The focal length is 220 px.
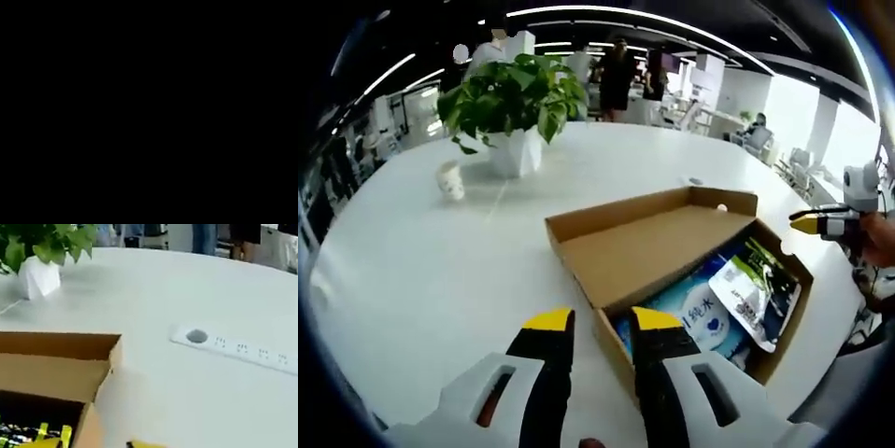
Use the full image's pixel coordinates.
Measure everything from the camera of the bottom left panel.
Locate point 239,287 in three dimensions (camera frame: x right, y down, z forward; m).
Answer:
(0.269, -0.135, 0.603)

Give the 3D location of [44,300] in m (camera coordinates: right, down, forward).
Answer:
(-0.280, -0.099, 0.554)

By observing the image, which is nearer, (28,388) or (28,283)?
(28,388)

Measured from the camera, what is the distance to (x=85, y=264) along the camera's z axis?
817 millimetres

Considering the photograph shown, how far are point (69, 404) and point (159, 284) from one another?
489mm

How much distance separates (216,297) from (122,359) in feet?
1.046

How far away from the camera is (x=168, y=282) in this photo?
2.055 feet

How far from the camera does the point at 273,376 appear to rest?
1.053 feet

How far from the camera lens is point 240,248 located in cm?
240.3

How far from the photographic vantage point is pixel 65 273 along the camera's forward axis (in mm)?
750

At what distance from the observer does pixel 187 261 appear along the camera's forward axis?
808mm

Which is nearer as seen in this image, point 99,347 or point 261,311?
point 99,347

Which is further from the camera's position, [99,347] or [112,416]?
[99,347]

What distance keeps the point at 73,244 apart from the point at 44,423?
1.557 ft

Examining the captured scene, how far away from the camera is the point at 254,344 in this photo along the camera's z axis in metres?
0.386

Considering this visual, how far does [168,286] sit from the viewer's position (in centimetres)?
60.0

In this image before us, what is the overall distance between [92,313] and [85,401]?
0.335 m
